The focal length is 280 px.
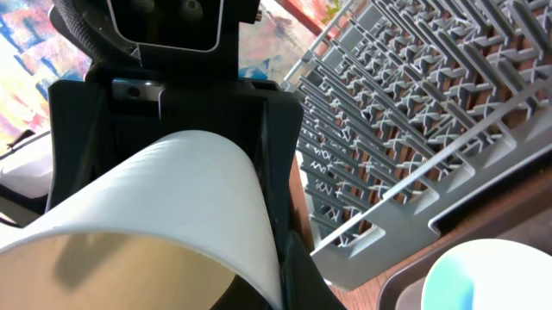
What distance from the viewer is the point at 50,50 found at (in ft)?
2.758

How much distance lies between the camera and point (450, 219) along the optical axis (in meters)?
0.300

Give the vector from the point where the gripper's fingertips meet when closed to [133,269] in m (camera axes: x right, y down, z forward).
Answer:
(-0.054, 0.010, 0.013)

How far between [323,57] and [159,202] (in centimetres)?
65.5

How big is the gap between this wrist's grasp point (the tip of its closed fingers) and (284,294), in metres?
0.033

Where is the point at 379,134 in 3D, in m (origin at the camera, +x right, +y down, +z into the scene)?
(0.181, -0.033, 0.477)

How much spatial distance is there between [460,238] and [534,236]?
60mm

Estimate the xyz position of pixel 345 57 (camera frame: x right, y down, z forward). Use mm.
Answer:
(160, -216, 623)

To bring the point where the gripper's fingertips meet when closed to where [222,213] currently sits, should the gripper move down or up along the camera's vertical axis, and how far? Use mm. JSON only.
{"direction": "up", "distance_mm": 19}

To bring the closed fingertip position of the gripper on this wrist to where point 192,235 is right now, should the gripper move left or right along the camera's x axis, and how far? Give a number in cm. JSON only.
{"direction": "left", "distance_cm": 1.8}

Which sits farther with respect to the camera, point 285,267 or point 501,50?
point 501,50

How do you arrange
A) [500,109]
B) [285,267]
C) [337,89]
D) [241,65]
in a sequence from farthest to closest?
1. [241,65]
2. [337,89]
3. [500,109]
4. [285,267]

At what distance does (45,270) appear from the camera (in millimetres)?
80

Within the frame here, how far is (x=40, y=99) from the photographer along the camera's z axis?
0.896 m

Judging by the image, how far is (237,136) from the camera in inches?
5.74

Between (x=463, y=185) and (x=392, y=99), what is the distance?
229 millimetres

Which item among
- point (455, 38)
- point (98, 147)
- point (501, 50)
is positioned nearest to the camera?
point (98, 147)

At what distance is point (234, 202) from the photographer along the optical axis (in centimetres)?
8.5

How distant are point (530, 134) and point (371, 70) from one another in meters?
0.360

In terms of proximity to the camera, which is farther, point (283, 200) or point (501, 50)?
point (501, 50)

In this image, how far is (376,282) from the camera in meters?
0.353

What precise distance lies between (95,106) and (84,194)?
2.42 inches

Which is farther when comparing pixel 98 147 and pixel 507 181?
pixel 507 181

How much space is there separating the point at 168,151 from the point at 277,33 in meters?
0.828

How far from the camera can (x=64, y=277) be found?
85 mm

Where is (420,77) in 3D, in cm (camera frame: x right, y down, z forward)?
(23.0, -12.0, 43.5)

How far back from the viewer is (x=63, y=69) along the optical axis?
0.862 m
